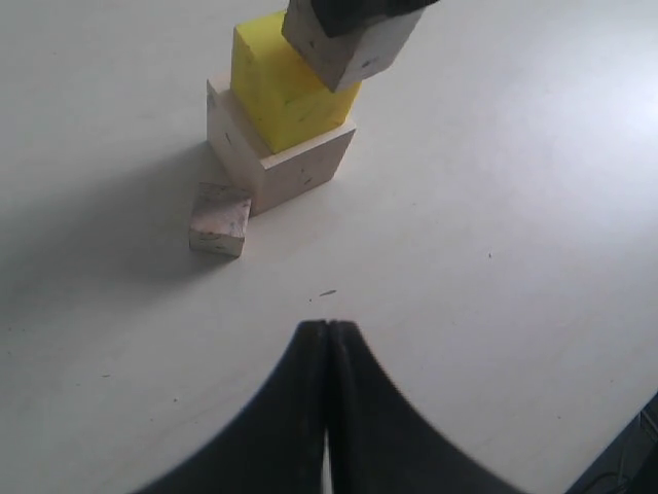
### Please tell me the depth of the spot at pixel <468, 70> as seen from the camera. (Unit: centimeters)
52.3 centimeters

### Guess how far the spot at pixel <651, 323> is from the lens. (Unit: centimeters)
44.8 centimeters

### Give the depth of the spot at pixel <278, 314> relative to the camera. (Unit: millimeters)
381 millimeters

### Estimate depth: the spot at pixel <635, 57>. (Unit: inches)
23.1 inches

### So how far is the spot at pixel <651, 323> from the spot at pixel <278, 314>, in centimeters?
32.8 centimeters

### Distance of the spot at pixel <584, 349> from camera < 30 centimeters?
no

